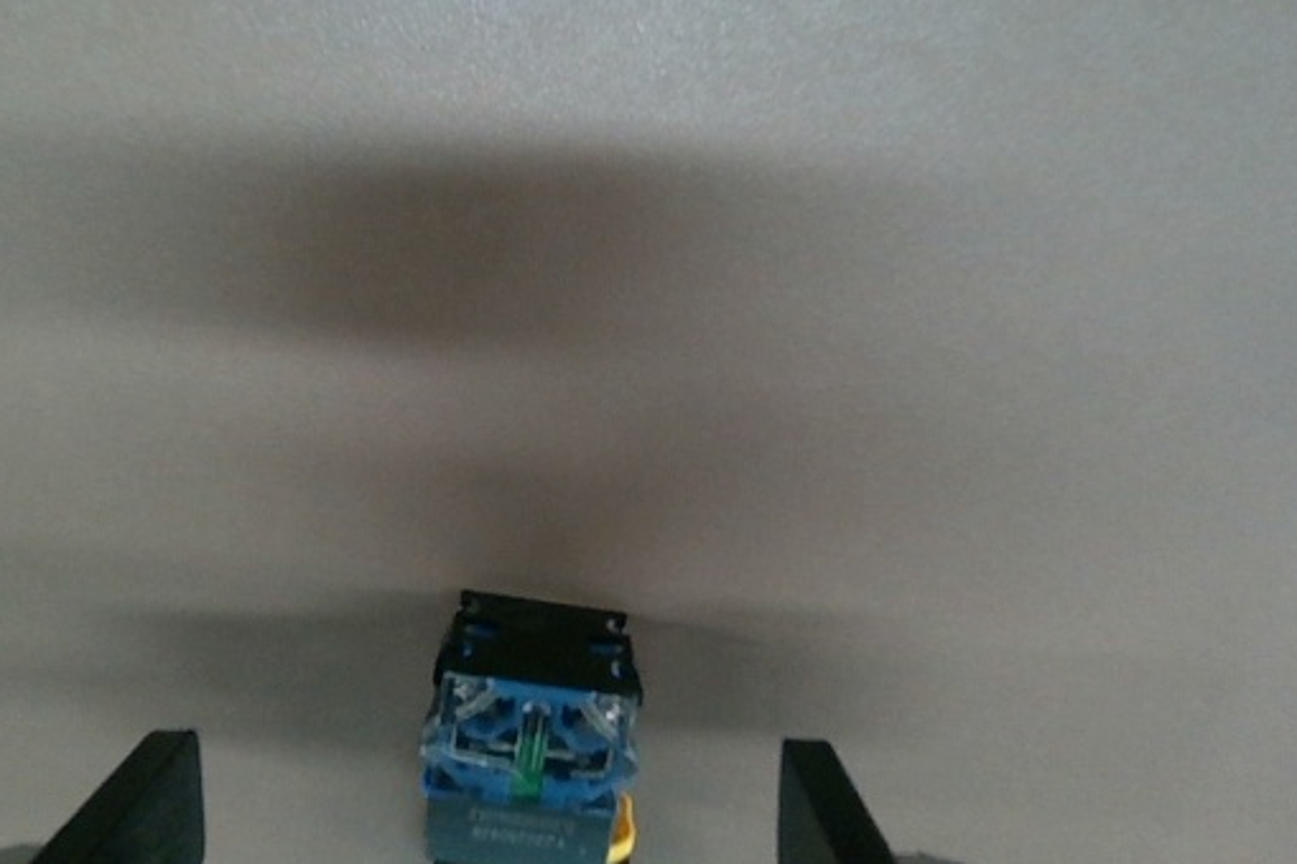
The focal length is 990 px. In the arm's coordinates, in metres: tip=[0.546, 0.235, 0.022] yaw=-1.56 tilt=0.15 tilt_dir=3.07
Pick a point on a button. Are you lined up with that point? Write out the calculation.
Button: at (521, 811)
Where the gripper would land: (500, 757)
Offset right in the picture ≈ 0.003 m
Offset up in the picture ≈ -0.011 m
Picture right, in the arm's axes = (cos(yaw), sin(yaw)) = (cos(-1.56), sin(-1.56)) = (0.011, -1.000)
Picture up, in the arm's axes = (-sin(yaw), cos(yaw)) = (1.000, 0.011)
Move = offset right × picture right + offset up × picture up = 0.003 × (0.011, -1.000) + (-0.011) × (1.000, 0.011) = (-0.011, -0.003) m
Goal = tip + move = (0.546, 0.235) + (-0.011, -0.003) = (0.535, 0.232) m
Distance to move = √((-0.011)² + (-0.003)²) = 0.011 m
Lined up (within 0.02 m)? 0.011 < 0.02, so yes
